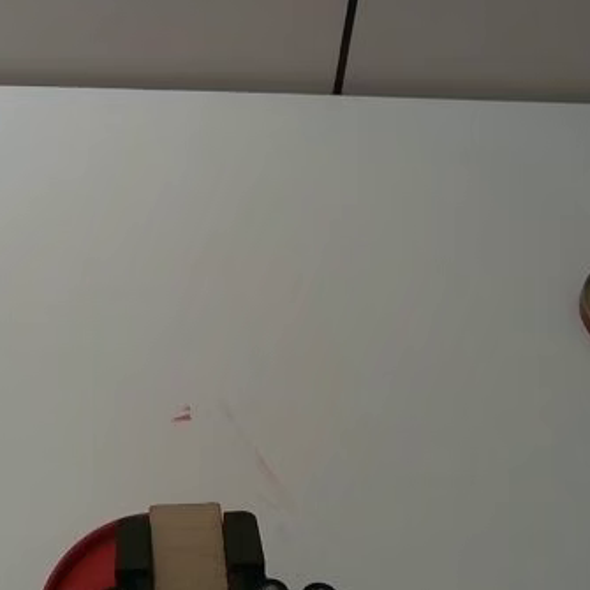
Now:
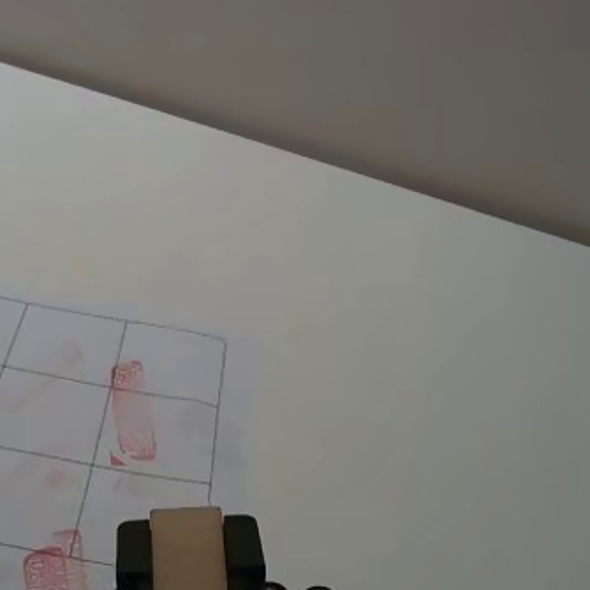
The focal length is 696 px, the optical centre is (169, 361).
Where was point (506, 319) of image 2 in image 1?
[158, 172]
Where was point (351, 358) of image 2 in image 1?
[3, 243]
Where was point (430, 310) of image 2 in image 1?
[84, 183]
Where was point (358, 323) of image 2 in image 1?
[12, 211]
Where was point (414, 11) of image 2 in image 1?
out of view
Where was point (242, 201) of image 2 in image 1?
out of view
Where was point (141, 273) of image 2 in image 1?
out of view
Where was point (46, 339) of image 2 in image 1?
out of view
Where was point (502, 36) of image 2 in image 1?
out of view
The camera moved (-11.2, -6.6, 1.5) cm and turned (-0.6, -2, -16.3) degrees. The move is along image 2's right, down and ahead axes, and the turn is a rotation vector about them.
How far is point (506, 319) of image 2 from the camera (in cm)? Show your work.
In image 1: (158, 172)
Lens distortion: small
Corrected for the turn = (158, 172) rotated by (0.6, 2, 16.3) degrees = (237, 172)
Disparity in x = 237 − 506 = -269 px
Pixels from centre = 237 − 169 = 68 px
Depth = (focal length × move right − pixels from centre × move ahead) / disparity = (696 × (-11.2) − 68 × 1.5) / (-269) = (-7795.2 − 102) / (-269) = -7897.2 / (-269) = 29.4 cm
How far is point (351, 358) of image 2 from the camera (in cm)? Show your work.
In image 1: (3, 243)
Lens distortion: small
Corrected for the turn = (3, 243) rotated by (0.6, 2, 16.3) degrees = (68, 198)
Disparity in x = 68 − 351 = -283 px
Pixels from centre = 68 − 169 = -101 px
Depth = (focal length × move right − pixels from centre × move ahead) / disparity = (696 × (-11.2) − (-101) × 1.5) / (-283) = (-7795.2 − (-151.5)) / (-283) = -7643.7 / (-283) = 27.0 cm
